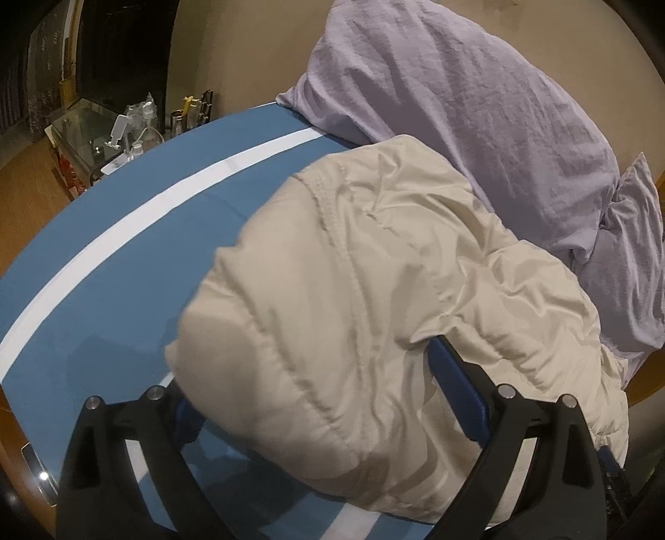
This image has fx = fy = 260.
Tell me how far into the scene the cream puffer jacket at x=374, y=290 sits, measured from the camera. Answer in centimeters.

10.9

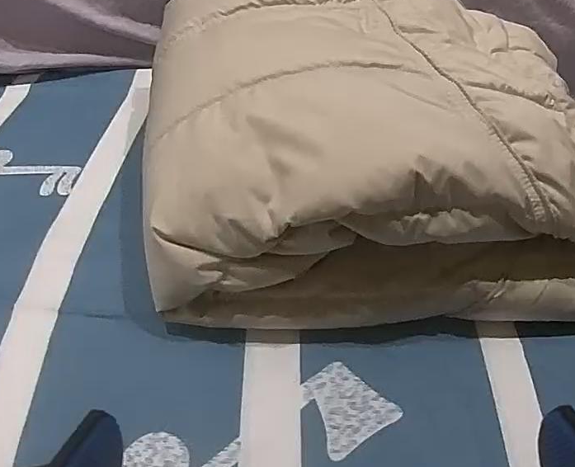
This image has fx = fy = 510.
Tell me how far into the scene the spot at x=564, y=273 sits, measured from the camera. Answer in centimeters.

26.8

